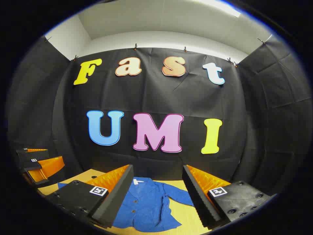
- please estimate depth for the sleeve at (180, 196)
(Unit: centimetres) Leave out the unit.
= 47.9
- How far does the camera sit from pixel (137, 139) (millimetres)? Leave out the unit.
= 729
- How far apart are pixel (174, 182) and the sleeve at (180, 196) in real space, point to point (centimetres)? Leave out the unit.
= 20.8
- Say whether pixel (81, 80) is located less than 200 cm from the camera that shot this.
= yes
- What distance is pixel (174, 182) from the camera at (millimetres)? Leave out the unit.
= 686
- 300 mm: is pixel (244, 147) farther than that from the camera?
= yes
